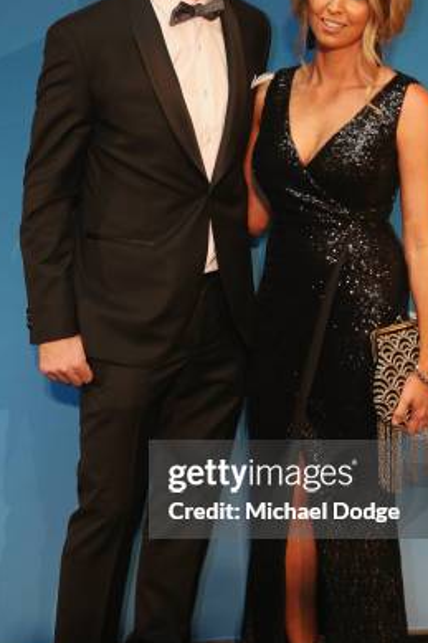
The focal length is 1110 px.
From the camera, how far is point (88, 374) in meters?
2.60

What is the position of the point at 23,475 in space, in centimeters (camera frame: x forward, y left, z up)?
(312, 53, -43)

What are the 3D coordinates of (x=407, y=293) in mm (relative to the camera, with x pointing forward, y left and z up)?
(2659, -464, 67)

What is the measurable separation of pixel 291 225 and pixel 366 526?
0.76 meters

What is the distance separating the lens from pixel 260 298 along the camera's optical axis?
271 cm

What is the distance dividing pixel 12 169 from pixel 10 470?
0.84 meters

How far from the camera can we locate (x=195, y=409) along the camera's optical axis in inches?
109

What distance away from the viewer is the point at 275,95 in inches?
104

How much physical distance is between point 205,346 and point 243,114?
0.56 meters

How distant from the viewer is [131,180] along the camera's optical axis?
8.28ft

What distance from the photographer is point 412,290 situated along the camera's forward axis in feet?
8.61

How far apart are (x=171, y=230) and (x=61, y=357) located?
39 cm

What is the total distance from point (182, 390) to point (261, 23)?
925 mm

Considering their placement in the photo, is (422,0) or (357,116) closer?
(357,116)

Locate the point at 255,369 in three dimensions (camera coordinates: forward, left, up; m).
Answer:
(2.74, -0.10, -0.12)

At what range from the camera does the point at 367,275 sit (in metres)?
2.56

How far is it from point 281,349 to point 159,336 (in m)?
0.30

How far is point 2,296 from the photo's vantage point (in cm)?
298

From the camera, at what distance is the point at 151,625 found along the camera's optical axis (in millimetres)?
2889
